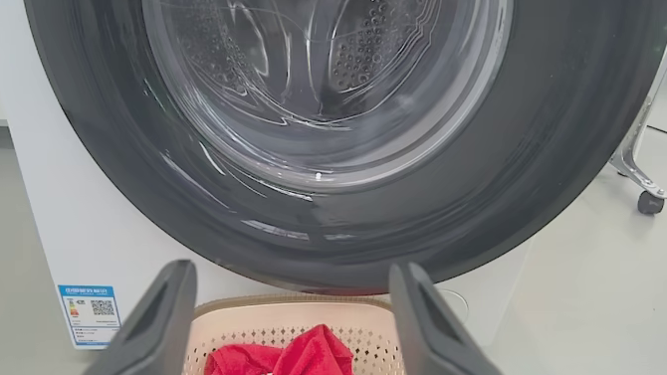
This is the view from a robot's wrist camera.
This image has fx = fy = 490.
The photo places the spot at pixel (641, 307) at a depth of 33.6 inches.
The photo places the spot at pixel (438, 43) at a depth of 19.0 inches.
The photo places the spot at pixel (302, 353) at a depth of 19.1 inches.
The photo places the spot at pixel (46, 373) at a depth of 23.0 inches.
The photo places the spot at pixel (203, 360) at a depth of 21.4 inches.
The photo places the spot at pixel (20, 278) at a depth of 29.0 inches.
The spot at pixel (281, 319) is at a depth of 22.3 inches.
